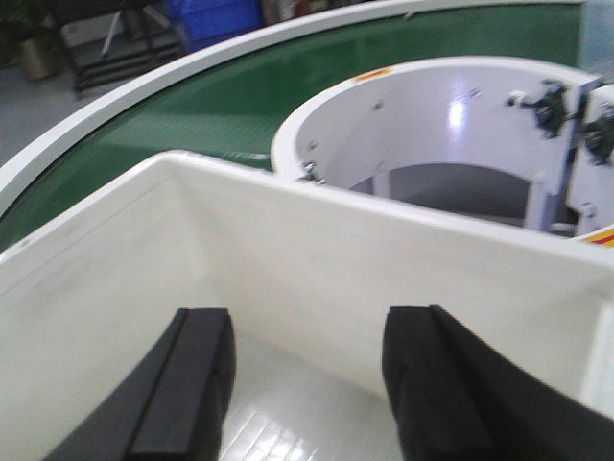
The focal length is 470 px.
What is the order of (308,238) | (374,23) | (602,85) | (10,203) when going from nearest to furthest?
(308,238) < (602,85) < (10,203) < (374,23)

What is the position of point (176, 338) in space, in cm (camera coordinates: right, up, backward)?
(-2.7, -2.5, -9.7)

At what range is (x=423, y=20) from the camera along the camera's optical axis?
4.433ft

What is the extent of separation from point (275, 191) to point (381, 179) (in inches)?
25.14

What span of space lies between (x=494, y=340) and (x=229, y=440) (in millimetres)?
249

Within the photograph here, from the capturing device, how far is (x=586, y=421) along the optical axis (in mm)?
68

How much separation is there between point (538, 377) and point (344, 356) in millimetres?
174

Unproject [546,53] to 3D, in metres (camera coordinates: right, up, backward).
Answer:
(0.525, 0.356, -1.049)

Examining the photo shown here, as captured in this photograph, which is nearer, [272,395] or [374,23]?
[272,395]

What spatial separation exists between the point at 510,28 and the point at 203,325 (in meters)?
1.32

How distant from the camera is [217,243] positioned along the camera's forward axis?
1.513 feet

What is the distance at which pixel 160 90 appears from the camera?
1.20 meters

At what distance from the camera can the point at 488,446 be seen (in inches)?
2.80

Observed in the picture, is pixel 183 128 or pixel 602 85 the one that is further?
pixel 183 128

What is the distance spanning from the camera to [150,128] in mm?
1040

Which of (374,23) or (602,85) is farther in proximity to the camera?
(374,23)

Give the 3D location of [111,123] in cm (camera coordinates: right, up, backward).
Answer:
(-44.6, 21.0, -108.6)

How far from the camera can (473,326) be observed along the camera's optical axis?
0.33 m

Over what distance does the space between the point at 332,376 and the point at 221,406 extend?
387 mm

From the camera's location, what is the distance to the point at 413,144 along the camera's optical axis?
95.9 cm

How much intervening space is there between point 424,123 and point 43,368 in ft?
2.56

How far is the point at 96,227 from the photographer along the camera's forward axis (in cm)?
38.9

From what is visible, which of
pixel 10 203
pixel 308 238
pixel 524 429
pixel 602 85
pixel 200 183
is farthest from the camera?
pixel 10 203
